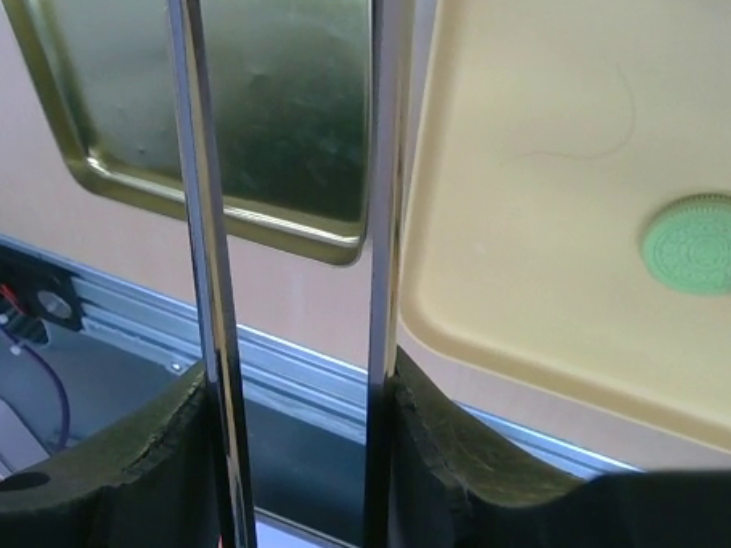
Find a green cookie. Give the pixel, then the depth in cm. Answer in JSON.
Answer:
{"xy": [709, 245], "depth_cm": 24.0}

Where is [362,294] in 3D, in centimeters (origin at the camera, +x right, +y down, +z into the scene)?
(-0.2, 1.1, 34.5)

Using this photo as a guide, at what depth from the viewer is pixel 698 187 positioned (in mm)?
232

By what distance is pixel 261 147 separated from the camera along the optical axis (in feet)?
0.963

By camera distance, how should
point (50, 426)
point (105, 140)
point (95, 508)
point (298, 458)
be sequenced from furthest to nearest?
point (50, 426) → point (298, 458) → point (105, 140) → point (95, 508)

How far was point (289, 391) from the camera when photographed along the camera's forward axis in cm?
44.9

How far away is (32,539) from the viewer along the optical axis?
0.046 m

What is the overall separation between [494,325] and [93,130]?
231mm

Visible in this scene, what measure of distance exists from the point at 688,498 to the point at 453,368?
0.333m

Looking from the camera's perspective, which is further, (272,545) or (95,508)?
(272,545)

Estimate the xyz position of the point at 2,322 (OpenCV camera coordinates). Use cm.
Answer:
(-32.3, 4.3, 54.3)

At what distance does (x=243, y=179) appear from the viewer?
31.3cm

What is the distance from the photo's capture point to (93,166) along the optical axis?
0.345 metres

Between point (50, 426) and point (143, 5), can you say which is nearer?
point (143, 5)

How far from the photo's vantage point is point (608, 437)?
14.06 inches

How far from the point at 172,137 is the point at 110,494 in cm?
27.3

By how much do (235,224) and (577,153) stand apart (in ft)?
0.565

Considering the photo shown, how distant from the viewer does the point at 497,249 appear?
287mm
